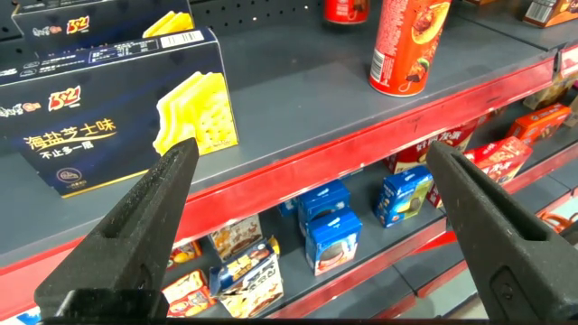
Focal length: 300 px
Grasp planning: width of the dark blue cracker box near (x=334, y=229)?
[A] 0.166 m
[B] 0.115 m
[B]
